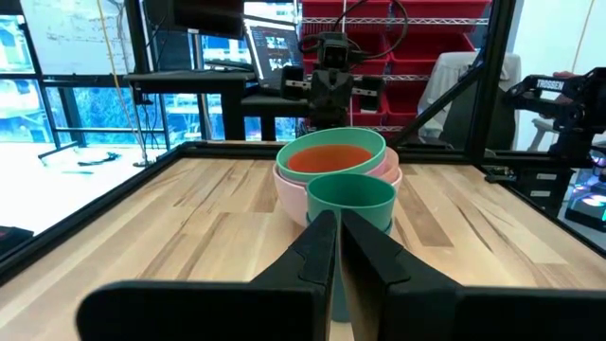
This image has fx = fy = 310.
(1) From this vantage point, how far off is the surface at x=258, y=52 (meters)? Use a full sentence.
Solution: Measured from the camera, the surface at x=258, y=52 is 1.122 m away.
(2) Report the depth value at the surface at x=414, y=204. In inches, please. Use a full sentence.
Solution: The camera sees the surface at x=414, y=204 at a depth of 21.3 in.
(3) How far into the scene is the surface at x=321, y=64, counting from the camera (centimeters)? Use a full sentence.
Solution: Seen from the camera, the surface at x=321, y=64 lies at a depth of 58.4 cm.
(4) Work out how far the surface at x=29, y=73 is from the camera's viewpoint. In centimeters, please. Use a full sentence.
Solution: The surface at x=29, y=73 sits 301.9 cm from the camera.
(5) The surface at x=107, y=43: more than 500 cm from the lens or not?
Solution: No
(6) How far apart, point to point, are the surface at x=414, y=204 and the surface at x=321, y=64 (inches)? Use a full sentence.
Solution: A straight line from the surface at x=414, y=204 to the surface at x=321, y=64 would be 12.2 in long.
